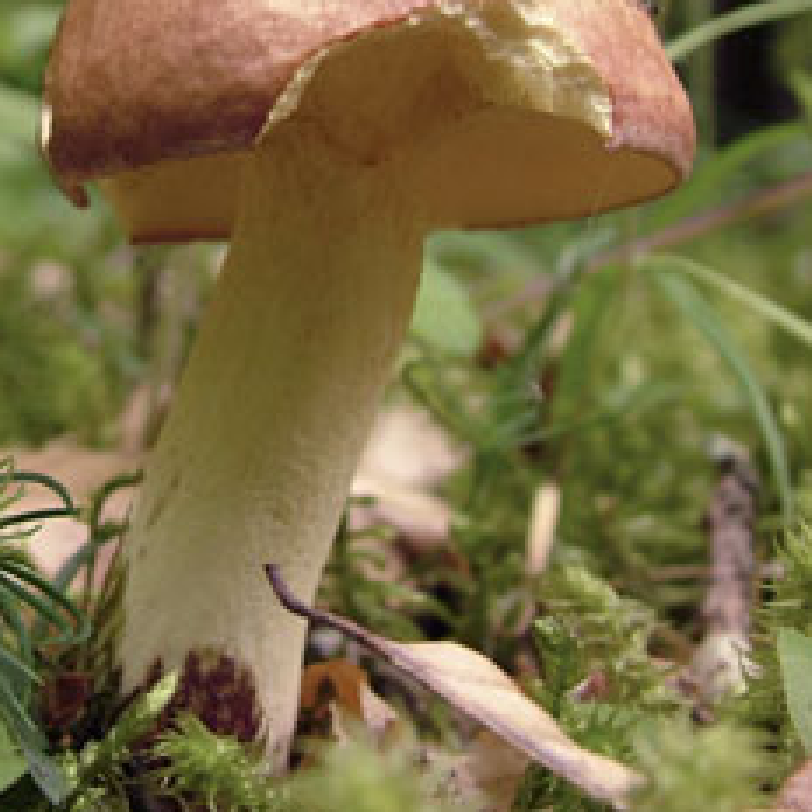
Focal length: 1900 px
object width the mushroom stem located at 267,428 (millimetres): 20
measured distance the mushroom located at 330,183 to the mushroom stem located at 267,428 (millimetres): 27
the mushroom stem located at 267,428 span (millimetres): 61
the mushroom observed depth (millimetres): 205
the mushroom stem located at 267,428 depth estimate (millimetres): 203
